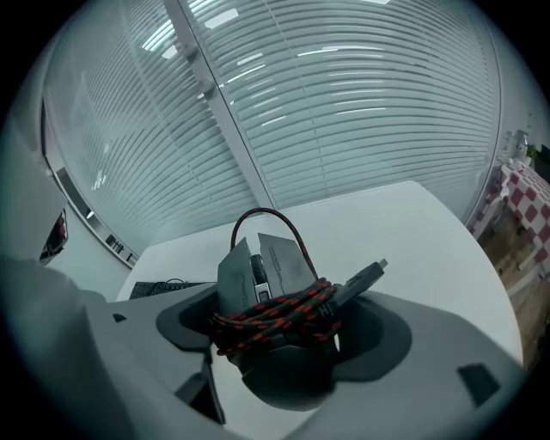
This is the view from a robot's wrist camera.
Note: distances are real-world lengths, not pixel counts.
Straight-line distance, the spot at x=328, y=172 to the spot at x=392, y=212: 223 millimetres.
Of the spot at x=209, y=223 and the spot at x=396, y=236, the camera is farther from the spot at x=209, y=223.
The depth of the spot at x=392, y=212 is 295 millimetres.
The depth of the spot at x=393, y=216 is 287 millimetres.
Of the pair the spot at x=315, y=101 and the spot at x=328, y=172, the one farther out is the spot at x=328, y=172.
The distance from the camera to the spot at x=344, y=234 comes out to 305 millimetres.
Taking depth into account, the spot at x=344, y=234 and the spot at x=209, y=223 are 529 millimetres apart.
